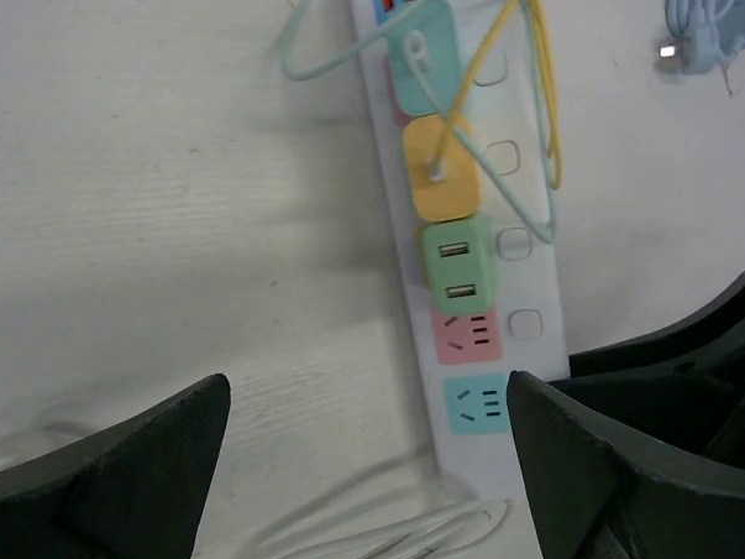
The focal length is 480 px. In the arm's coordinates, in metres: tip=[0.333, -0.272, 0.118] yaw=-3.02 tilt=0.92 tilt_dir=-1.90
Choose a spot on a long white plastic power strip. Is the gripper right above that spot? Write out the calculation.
Long white plastic power strip: at (477, 456)
Where the gripper would land: (270, 340)
Gap right in the picture ≈ 0.109 m
Gap up in the picture ≈ -0.070 m
Picture right, in the arm's axes = (cos(yaw), sin(yaw)) = (cos(-3.02), sin(-3.02)) = (-0.993, -0.121)
Picture up, in the arm's axes = (-sin(yaw), cos(yaw)) = (0.121, -0.993)
Move = gap right × picture right + gap up × picture up = 0.109 × (-0.993, -0.121) + (-0.070) × (0.121, -0.993) = (-0.117, 0.056) m
New position = tip + move = (0.333, -0.272) + (-0.117, 0.056) = (0.216, -0.216) m
Distance to move = √((-0.117)² + 0.056²) = 0.130 m
Lined up (within 0.02 m)? 0.130 ≥ 0.02, so no
